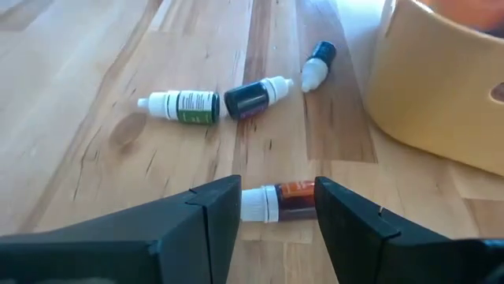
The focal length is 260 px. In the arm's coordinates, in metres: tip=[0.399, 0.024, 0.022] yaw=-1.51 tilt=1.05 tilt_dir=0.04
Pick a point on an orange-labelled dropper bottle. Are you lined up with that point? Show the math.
Orange-labelled dropper bottle: pixel (277, 199)
Going straight down, the gripper lands at: (277, 202)
Gap right in the image ≈ -0.001 m
Gap up in the image ≈ 0.002 m
Image right, in the arm's axes = (cos(yaw), sin(yaw)) = (cos(-1.51), sin(-1.51)) = (0.061, -0.998)
Image up, in the arm's axes = (-sin(yaw), cos(yaw)) = (0.998, 0.061)
Move = gap right · image right + gap up · image up = -0.001 · (0.061, -0.998) + 0.002 · (0.998, 0.061) = (0.002, 0.001) m
New position = tip + move = (0.399, 0.024) + (0.002, 0.001) = (0.401, 0.025) m
Distance to move = √(0.002² + 0.001²) = 0.002 m
Lined up (within 0.02 m)? 0.002 < 0.02, so yes
